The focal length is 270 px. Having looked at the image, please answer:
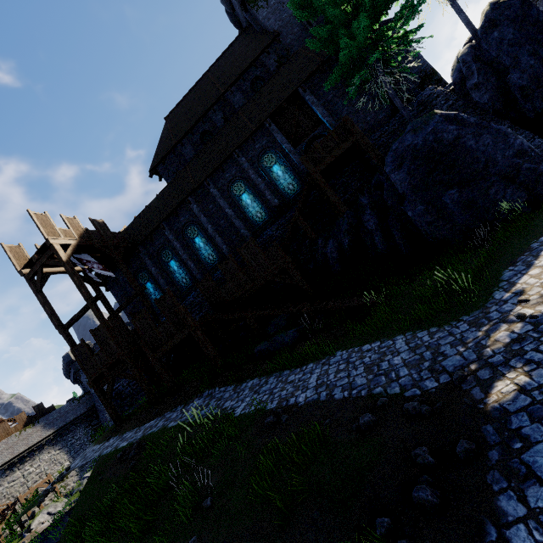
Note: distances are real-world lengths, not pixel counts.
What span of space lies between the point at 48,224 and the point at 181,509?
17.6m

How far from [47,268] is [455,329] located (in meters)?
22.4

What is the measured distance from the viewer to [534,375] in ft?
13.8

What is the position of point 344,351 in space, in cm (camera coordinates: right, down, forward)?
(256, 280, 948)

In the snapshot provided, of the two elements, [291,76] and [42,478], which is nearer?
[291,76]

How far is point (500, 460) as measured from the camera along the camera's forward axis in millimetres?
3430

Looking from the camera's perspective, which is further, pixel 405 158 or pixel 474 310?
pixel 405 158

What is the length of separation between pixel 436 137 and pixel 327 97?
8.99 meters

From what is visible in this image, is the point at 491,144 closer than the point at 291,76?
Yes

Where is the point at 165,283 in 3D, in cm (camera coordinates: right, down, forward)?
(-847, 99, 2177)

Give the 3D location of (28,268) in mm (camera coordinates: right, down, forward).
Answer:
(-14996, -183, 16750)

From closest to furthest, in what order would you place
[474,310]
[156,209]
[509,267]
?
1. [474,310]
2. [509,267]
3. [156,209]

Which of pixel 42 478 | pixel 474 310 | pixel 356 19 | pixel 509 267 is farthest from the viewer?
pixel 42 478

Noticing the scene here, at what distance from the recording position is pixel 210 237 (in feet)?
68.4

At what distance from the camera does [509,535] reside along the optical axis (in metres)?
2.73

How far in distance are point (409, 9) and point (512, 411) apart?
17711 millimetres

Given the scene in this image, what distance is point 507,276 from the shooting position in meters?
7.70

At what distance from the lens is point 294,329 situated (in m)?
13.2

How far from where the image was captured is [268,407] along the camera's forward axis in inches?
325

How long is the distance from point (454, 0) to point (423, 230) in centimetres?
1192

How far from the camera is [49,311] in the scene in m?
16.2

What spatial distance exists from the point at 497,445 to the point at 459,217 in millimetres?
11965

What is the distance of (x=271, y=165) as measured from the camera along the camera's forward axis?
63.4 feet
